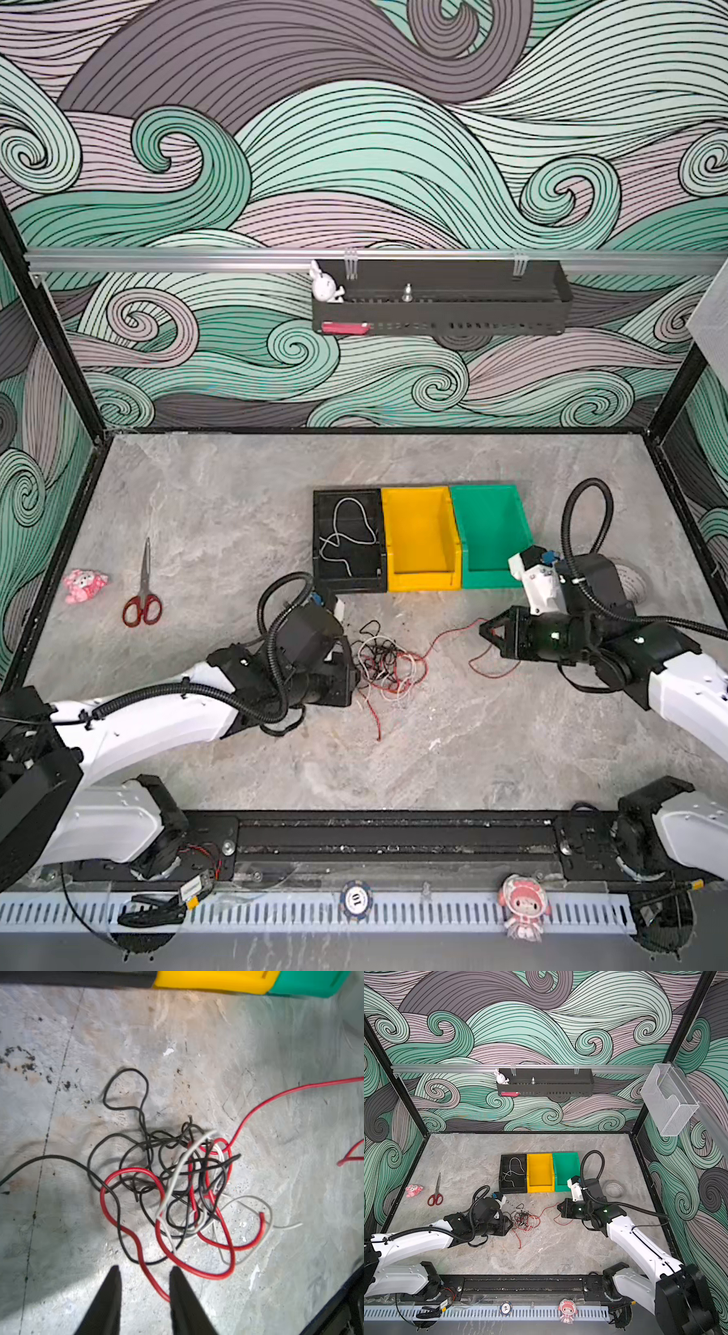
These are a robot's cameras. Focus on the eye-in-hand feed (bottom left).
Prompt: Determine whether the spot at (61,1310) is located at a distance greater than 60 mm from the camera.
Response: Yes.

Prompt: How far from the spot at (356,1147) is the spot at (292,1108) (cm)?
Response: I get 15.1 cm.

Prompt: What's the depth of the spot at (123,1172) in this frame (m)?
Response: The spot at (123,1172) sits about 0.128 m away.

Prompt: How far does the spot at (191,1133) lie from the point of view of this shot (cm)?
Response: The camera is 17.4 cm from the spot at (191,1133).

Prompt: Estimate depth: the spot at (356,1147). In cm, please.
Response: Depth: 34.7 cm.

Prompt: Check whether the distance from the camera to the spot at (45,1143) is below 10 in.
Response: Yes.

